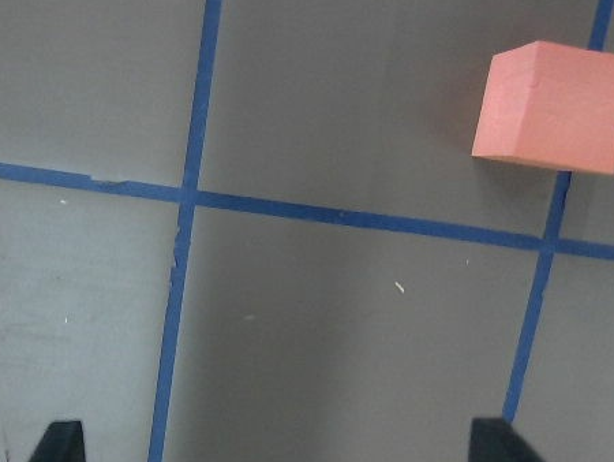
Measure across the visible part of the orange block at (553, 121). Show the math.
Real span ≈ 6.7 cm
Endpoints: (546, 167), (567, 46)
Span in pixels = √((567 - 546)² + (167 - 46)²) = 123 px
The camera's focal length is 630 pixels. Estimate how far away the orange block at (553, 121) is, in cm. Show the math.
Depth = focal length × real span / span in pixels = 630 × 6.7 / 123 = 34.3 cm
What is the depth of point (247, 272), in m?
0.425
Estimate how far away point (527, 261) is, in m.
0.427
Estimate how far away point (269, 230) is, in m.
0.421
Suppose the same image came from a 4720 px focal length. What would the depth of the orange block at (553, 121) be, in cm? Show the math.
Depth = focal length × real span / span in pixels = 4720 × 6.7 / 123 = 257.1 cm
